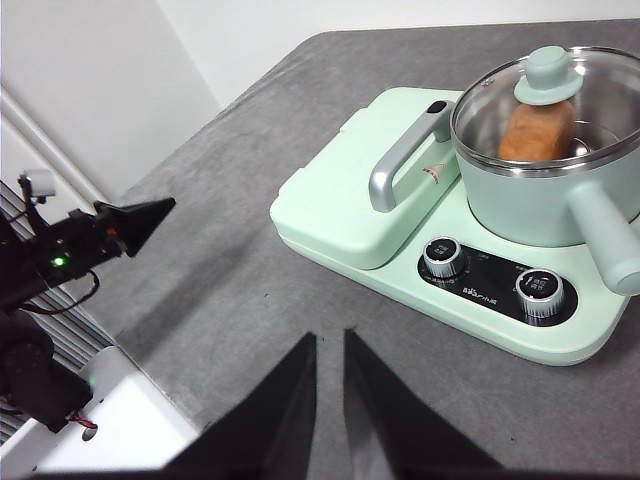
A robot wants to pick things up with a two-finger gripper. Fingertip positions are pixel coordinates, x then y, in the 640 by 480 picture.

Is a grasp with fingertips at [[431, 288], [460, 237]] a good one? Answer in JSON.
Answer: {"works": false, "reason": "blocked"}

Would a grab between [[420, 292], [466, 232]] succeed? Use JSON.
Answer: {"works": false, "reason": "blocked"}

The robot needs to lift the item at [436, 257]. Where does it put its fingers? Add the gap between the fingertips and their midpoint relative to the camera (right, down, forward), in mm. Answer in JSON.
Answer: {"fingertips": [[422, 245], [469, 280]], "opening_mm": 62, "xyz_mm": [105, 21, 406]}

